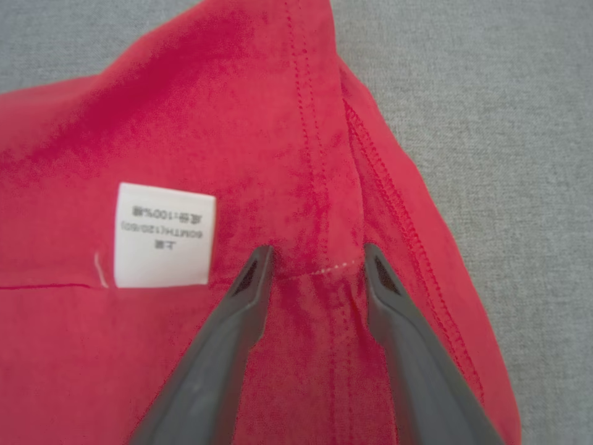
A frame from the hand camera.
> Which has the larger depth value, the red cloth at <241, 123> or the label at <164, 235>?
The red cloth
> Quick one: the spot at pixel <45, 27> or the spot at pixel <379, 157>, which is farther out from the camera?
The spot at pixel <45, 27>
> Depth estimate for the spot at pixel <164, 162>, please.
12.5 centimeters
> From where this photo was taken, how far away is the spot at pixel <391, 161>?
11.6 centimeters
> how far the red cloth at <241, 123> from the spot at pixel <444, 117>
8.4 centimeters
